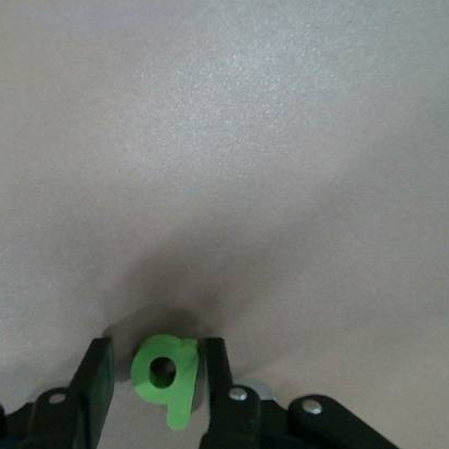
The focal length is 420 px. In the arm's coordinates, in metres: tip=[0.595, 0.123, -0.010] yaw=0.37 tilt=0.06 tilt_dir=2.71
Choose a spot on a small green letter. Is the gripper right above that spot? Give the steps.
Small green letter: pixel (165, 362)
Going straight down, the gripper lands at: (158, 359)
Offset right in the picture ≈ 0.003 m
Offset up in the picture ≈ 0.000 m
Picture right, in the arm's axes = (cos(yaw), sin(yaw)) = (cos(0.37), sin(0.37)) = (0.932, 0.362)
Picture up, in the arm's axes = (-sin(yaw), cos(yaw)) = (-0.362, 0.932)
Move = offset right × picture right + offset up × picture up = 0.003 × (0.932, 0.362) + 0.000 × (-0.362, 0.932) = (0.003, 0.001) m
Goal = tip + move = (0.595, 0.123) + (0.003, 0.001) = (0.598, 0.124) m
Distance to move = √(0.003² + 0.001²) = 0.003 m
Lined up (within 0.02 m)? 0.003 < 0.02, so yes
